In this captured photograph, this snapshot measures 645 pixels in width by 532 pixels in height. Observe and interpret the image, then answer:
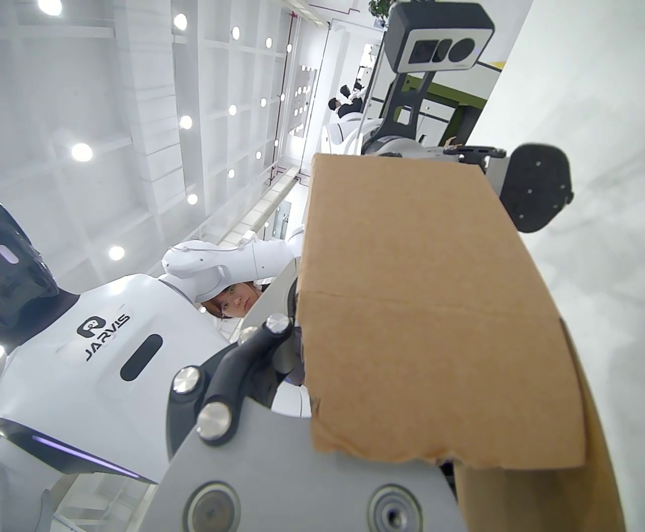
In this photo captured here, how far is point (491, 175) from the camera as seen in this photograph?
16.3 cm

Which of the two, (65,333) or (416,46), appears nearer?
(416,46)

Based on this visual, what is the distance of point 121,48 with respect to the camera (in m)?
2.672

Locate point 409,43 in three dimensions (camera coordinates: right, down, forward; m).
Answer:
(0.059, -0.135, 0.148)

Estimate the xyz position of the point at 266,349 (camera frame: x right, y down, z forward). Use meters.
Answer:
(-0.017, 0.032, 0.077)

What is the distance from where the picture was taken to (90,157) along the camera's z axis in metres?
2.930

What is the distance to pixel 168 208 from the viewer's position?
4.142 metres

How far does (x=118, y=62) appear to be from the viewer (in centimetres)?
277.1

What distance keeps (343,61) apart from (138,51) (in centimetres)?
368.5

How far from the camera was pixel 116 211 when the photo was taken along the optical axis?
137.75 inches

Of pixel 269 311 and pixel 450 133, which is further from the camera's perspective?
pixel 450 133

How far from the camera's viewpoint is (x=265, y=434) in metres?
0.054

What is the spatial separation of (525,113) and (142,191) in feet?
15.583

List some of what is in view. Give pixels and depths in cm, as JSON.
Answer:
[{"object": "carton", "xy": [422, 302], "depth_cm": 6.7}]

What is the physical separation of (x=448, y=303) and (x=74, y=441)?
43.3 cm

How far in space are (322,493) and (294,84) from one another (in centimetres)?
681.7

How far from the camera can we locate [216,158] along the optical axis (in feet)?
15.163

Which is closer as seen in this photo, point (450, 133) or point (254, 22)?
point (450, 133)
